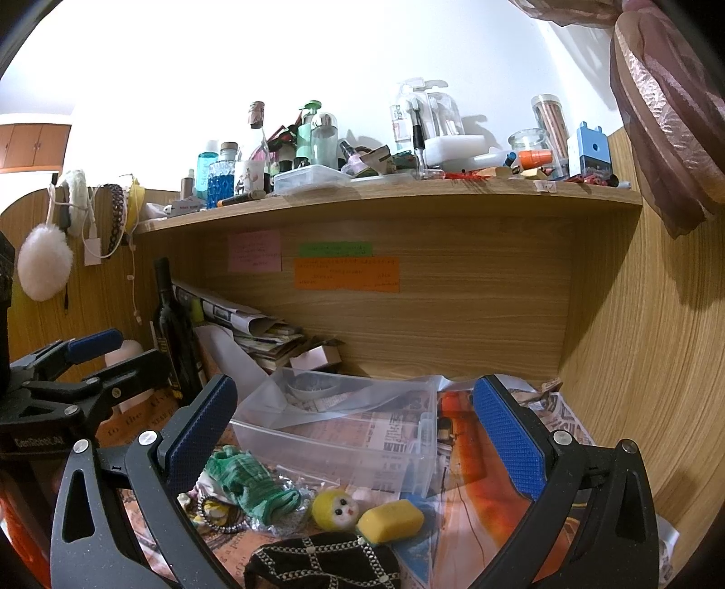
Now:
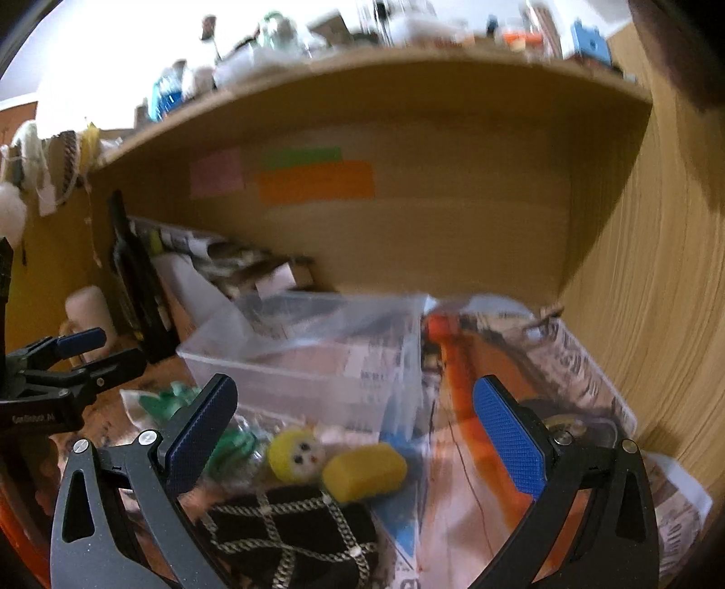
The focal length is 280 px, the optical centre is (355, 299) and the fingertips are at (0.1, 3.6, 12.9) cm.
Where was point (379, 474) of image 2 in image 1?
[402, 522]
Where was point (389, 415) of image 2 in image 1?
[408, 479]
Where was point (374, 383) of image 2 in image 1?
[395, 452]
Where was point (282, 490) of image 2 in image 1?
[323, 535]
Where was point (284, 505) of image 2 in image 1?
[326, 546]
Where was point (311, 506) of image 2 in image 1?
[348, 546]
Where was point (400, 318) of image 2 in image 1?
[417, 396]
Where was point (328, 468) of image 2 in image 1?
[362, 518]
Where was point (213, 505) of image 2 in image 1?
[267, 546]
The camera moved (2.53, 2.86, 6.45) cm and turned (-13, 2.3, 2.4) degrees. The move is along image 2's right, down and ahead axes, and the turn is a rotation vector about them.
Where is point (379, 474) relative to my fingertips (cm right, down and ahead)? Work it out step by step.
Match in image 1: (402, 522)
Lens distortion: too large to triangulate
Depth ~ 17.0 cm
Right of the camera ~ 1.7 cm
Down from the camera ~ 12.4 cm
From the fingertips = (right, down, depth) - fingertips = (1.7, 12.4, 17.0) - (0.1, 3.6, 12.9) = (1.6, 8.8, 4.1) cm
Between the fingers? no
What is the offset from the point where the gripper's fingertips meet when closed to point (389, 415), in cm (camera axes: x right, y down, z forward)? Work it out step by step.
Match in image 1: (408, 479)
Lens distortion: too large to triangulate
Depth ~ 23.9 cm
Right of the camera ~ 3.1 cm
Down from the camera ~ 10.5 cm
From the fingertips = (right, down, depth) - fingertips = (3.1, 10.5, 23.9) - (0.1, 3.6, 12.9) = (3.0, 6.9, 11.0) cm
Between the fingers? no
